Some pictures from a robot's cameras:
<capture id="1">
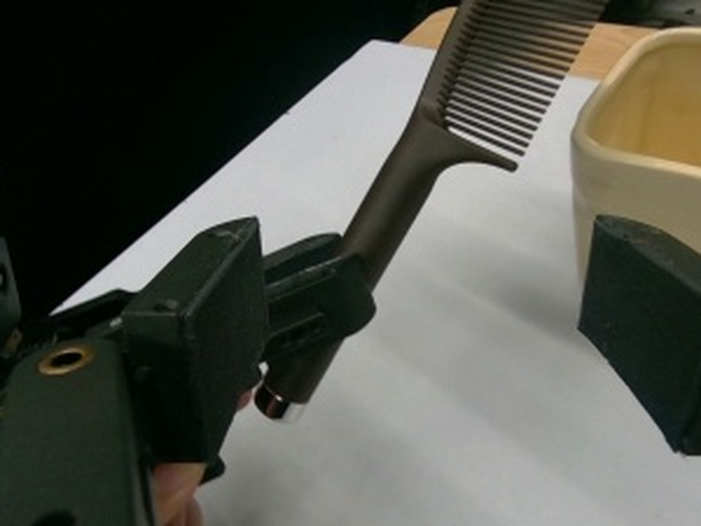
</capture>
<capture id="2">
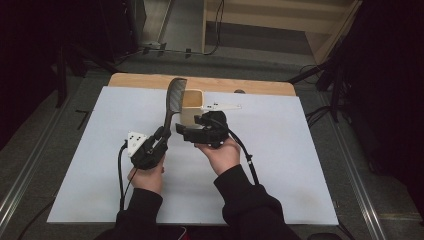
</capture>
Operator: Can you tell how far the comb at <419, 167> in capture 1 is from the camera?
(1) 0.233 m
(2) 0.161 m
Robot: 2
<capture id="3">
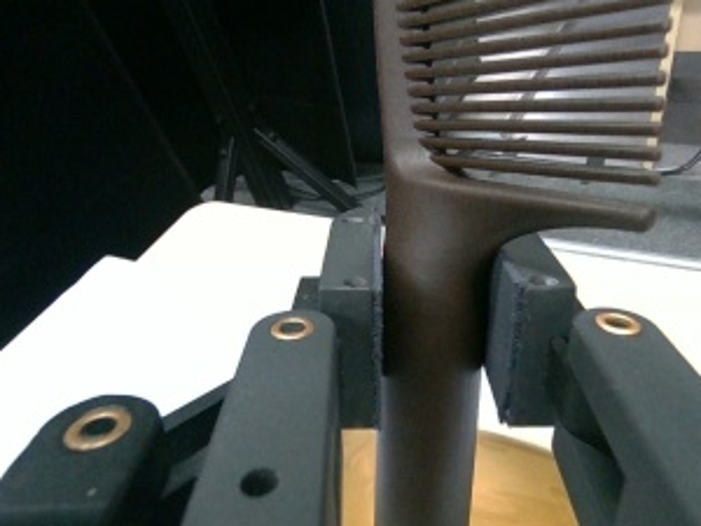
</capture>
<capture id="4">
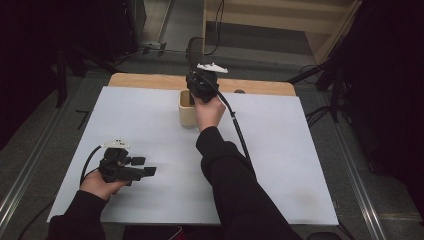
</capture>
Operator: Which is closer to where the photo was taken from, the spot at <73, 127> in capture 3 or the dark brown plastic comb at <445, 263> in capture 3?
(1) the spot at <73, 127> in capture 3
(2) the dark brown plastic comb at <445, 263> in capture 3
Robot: 2
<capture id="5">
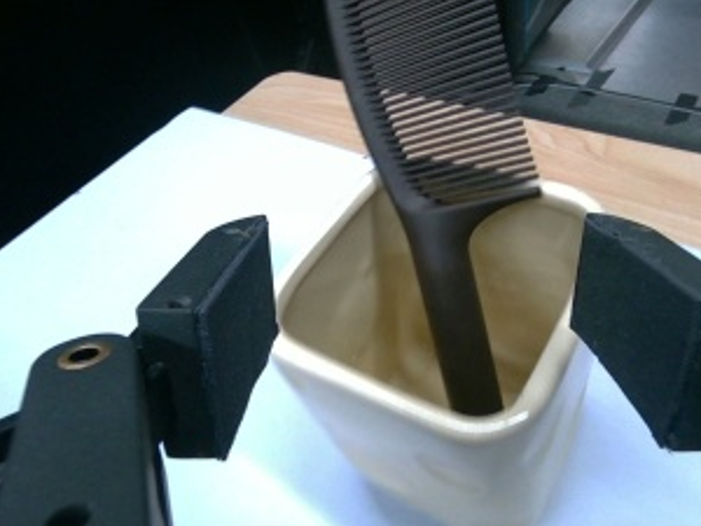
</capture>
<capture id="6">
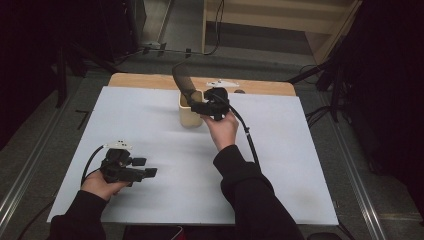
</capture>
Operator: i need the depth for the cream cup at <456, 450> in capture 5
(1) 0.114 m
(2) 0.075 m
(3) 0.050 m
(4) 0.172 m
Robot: 1
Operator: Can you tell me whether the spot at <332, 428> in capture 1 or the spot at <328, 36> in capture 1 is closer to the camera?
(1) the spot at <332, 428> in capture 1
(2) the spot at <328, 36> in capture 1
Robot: 1
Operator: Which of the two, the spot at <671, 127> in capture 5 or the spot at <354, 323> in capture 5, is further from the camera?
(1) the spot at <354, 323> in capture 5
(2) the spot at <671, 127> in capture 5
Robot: 2
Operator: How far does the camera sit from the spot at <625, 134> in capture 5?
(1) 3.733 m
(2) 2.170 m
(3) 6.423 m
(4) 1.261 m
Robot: 4
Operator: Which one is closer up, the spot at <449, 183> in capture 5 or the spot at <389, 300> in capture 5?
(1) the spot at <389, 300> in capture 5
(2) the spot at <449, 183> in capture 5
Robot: 2
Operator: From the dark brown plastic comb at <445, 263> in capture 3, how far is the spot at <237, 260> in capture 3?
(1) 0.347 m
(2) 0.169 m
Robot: 1
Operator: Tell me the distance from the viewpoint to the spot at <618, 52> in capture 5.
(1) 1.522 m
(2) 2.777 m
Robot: 1
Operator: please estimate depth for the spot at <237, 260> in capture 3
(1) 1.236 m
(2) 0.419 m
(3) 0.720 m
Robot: 2
